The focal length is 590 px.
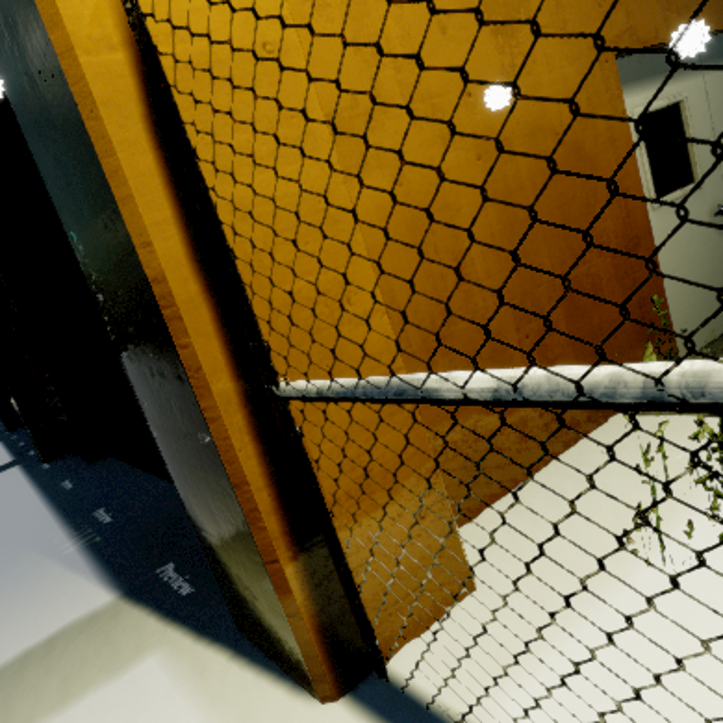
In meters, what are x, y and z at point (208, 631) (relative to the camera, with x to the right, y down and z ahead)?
(-0.90, 1.59, 3.30)

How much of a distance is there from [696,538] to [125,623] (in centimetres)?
333

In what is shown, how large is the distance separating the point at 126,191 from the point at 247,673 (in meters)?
2.29

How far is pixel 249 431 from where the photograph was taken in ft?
7.50

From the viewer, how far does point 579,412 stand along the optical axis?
429cm

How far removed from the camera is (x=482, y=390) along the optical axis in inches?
56.1

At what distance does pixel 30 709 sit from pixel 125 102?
125 inches

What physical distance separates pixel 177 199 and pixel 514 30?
2.88 metres

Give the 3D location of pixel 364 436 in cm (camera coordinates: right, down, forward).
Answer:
(0, 34, 261)

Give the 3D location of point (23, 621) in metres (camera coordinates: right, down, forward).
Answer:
(-2.58, 1.99, 4.16)

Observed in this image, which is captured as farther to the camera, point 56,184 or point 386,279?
point 386,279

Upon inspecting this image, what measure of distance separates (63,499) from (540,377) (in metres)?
7.74

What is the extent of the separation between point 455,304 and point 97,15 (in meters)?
2.33

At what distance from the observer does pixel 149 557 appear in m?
4.65

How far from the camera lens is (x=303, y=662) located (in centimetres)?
246

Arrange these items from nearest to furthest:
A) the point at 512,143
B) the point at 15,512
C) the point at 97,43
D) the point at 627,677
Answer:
1. the point at 97,43
2. the point at 627,677
3. the point at 512,143
4. the point at 15,512

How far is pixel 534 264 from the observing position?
4.07 meters

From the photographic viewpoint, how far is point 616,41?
15.3 ft

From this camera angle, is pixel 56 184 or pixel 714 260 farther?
pixel 714 260

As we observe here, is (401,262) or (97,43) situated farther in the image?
(401,262)

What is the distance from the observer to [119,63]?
6.78 feet

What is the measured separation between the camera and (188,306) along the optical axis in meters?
2.17

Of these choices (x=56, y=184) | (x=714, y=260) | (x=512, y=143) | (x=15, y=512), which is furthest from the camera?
(x=15, y=512)
